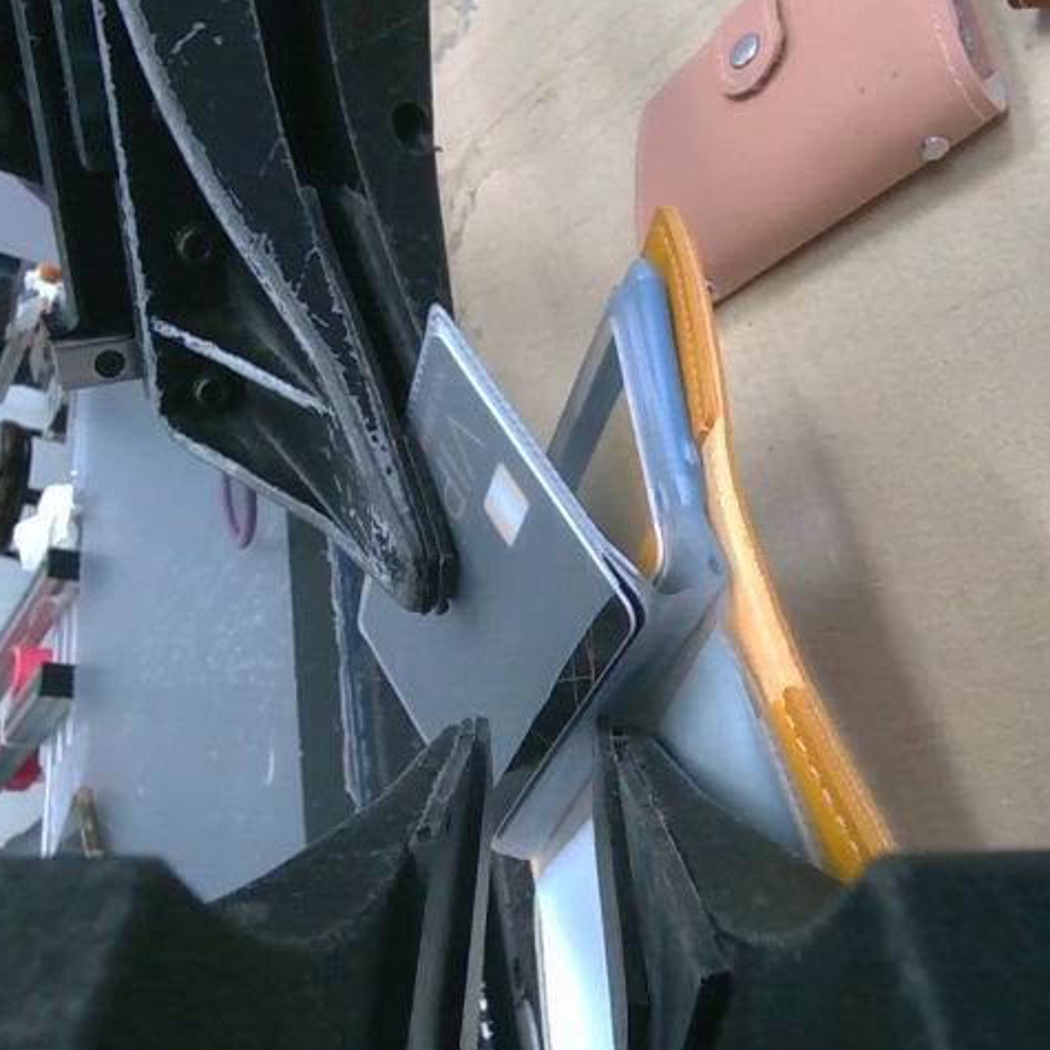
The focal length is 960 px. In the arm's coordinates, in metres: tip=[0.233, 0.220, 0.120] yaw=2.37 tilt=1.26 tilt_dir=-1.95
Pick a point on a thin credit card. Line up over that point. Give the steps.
Thin credit card: pixel (509, 657)
Going straight down, the gripper lands at: (541, 770)
Error right in the picture ≈ 0.002 m
Error up in the picture ≈ 0.016 m
Picture right, in the arm's axes = (cos(yaw), sin(yaw)) = (cos(2.37), sin(2.37)) = (-0.717, 0.697)
Picture up, in the arm's axes = (-sin(yaw), cos(yaw)) = (-0.697, -0.717)
Move = error right · picture right + error up · picture up = 0.002 · (-0.717, 0.697) + 0.016 · (-0.697, -0.717) = (-0.013, -0.010) m
Goal = tip + move = (0.233, 0.220) + (-0.013, -0.010) = (0.220, 0.210) m
Distance to move = √((-0.013)² + (-0.010)²) = 0.016 m
Lined up to begin with (within 0.02 m)? 0.016 < 0.02, so yes
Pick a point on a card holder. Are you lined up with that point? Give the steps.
Card holder: pixel (841, 82)
Going straight down, the gripper lands at: (541, 770)
Error right in the picture ≈ 0.021 m
Error up in the picture ≈ 0.171 m
Picture right, in the arm's axes = (cos(yaw), sin(yaw)) = (cos(2.37), sin(2.37)) = (-0.717, 0.697)
Picture up, in the arm's axes = (-sin(yaw), cos(yaw)) = (-0.697, -0.717)
Move = error right · picture right + error up · picture up = 0.021 · (-0.717, 0.697) + 0.171 · (-0.697, -0.717) = (-0.134, -0.108) m
Goal = tip + move = (0.233, 0.220) + (-0.134, -0.108) = (0.099, 0.112) m
Distance to move = √((-0.134)² + (-0.108)²) = 0.172 m
Lined up (within 0.02 m)? 0.172 ≥ 0.02, so no
